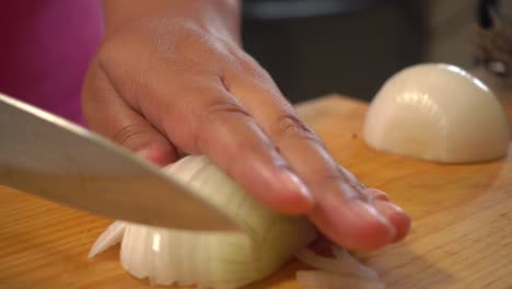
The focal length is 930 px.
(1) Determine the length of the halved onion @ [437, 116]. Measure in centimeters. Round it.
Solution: About 8 cm.
